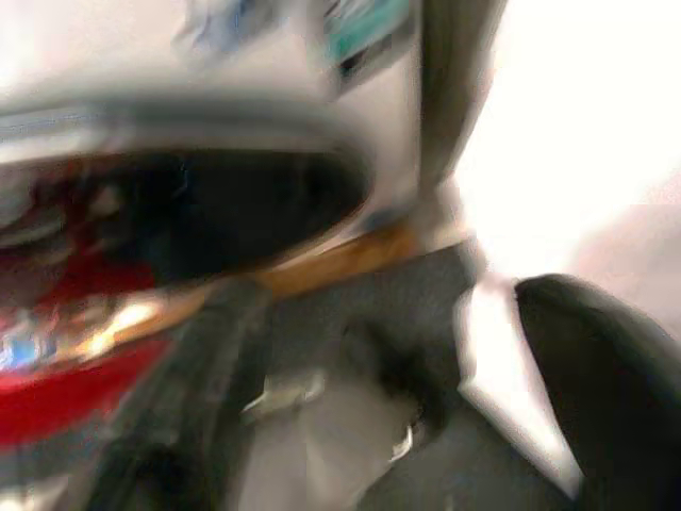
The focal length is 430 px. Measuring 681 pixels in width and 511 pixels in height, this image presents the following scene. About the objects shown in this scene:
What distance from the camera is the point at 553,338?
0.085 m

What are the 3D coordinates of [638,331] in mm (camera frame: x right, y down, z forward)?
(47, 13, 68)

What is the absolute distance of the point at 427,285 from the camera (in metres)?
0.651

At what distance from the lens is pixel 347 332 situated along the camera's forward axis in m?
0.625

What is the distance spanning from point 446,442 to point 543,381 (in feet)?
1.777

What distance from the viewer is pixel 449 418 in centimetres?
57.1

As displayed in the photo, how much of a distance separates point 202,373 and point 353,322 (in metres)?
0.575

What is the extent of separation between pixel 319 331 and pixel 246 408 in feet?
1.869

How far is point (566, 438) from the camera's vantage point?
0.263 ft

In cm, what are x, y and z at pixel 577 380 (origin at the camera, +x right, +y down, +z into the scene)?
(4.4, 2.4, 7.9)

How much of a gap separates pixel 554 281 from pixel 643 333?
0.076ft

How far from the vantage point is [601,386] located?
7.3cm

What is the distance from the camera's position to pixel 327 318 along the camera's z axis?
2.084 feet

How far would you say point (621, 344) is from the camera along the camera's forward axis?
0.222 feet

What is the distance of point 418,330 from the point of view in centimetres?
62.9

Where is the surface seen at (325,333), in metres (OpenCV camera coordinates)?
(-0.023, 0.122, 0.630)
